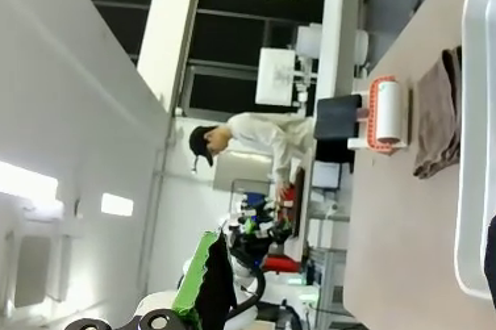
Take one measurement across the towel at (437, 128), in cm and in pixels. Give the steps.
Physical span ≈ 15.9 cm
Endpoints: (437, 173), (438, 60)
Span in the image = √((438 − 437)² + (173 − 60)²) = 113 px
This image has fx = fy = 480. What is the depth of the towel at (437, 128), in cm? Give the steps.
Depth = focal length × physical span ÷ span in the image = 480 × 15.9 ÷ 113 = 67.5 cm
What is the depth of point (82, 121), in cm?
367.9
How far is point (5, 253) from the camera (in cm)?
253.5
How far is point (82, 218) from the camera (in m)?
3.74
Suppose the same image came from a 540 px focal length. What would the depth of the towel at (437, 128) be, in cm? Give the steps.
Depth = focal length × physical span ÷ span in the image = 540 × 15.9 ÷ 113 = 76.0 cm
